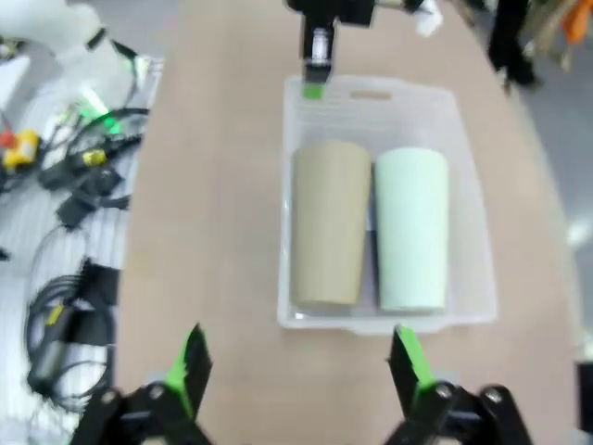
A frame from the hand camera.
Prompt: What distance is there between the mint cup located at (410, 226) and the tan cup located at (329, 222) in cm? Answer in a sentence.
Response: Going straight from the mint cup located at (410, 226) to the tan cup located at (329, 222) covers 7.9 centimeters.

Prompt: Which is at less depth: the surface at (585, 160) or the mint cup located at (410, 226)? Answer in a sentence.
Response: Between the surface at (585, 160) and the mint cup located at (410, 226), the one that comes first in depth is the mint cup located at (410, 226).

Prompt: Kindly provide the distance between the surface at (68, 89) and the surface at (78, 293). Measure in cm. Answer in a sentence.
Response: The Euclidean distance from the surface at (68, 89) to the surface at (78, 293) measures 40.3 centimeters.

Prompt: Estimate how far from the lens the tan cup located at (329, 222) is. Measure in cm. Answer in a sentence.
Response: The z-distance from the camera to the tan cup located at (329, 222) is 30.3 centimeters.

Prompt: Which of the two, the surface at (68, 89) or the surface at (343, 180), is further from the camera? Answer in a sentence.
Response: From the camera's viewpoint, the farther of the surface at (68, 89) and the surface at (343, 180) is the surface at (68, 89).

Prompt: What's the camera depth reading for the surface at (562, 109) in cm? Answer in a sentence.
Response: The depth of the surface at (562, 109) is 158.4 centimeters.

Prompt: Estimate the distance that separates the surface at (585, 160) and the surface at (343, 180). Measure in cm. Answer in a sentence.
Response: A string stretched from the surface at (585, 160) to the surface at (343, 180) would measure 208.0 centimeters.

